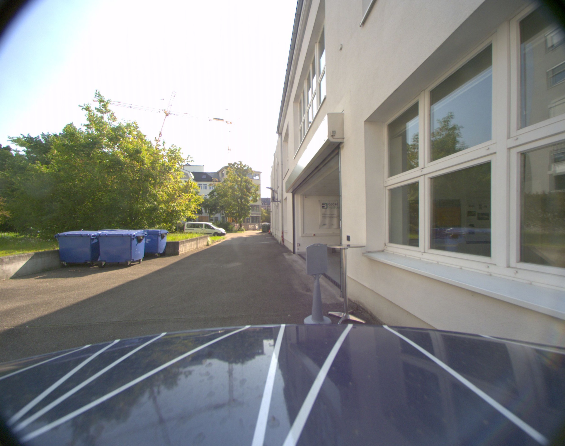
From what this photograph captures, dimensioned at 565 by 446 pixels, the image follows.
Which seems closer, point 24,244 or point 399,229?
point 399,229

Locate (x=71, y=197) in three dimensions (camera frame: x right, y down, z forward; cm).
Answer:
(-1125, -146, 1053)

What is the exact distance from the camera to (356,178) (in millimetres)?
3342

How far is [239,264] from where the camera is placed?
28.4ft

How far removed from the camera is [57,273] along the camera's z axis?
709cm

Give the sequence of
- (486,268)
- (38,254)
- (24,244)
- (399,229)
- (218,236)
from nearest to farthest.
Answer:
(399,229) → (486,268) → (38,254) → (24,244) → (218,236)

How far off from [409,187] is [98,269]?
9.63 metres

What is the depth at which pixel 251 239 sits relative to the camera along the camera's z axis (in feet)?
70.9

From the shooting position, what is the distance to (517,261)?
1.50 metres

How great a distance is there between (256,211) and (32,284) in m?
67.3

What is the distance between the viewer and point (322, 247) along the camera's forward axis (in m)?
10.5

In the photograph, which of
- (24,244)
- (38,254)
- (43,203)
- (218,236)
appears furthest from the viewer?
(218,236)

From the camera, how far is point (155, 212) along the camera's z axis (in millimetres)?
12290

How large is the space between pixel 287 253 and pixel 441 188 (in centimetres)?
932

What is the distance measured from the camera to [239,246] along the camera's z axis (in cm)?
1547

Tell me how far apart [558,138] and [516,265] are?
897 millimetres

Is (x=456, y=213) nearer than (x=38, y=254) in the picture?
Yes

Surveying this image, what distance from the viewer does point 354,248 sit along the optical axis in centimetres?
352

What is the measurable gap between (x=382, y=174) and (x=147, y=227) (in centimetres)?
1425

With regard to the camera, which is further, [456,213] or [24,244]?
[24,244]

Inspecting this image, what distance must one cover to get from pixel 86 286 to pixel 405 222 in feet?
26.6

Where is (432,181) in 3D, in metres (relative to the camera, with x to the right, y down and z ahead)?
(1.68, -0.49, 2.24)

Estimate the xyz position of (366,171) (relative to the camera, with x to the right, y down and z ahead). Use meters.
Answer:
(1.28, -0.84, 3.07)
